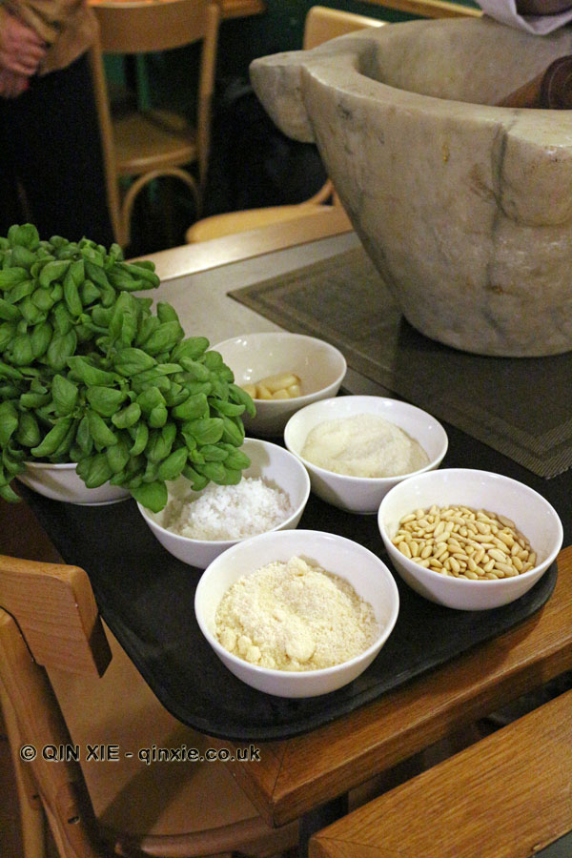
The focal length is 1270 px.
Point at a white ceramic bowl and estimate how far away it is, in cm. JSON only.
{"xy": [318, 555], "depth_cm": 79.2}
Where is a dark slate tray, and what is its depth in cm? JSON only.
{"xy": [186, 654], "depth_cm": 76.3}
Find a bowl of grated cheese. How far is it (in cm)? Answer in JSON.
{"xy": [297, 610], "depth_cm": 76.3}
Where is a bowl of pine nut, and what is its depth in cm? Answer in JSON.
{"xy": [469, 537], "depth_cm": 80.5}
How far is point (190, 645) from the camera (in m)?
0.769
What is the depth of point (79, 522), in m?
0.873
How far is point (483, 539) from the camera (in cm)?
79.9
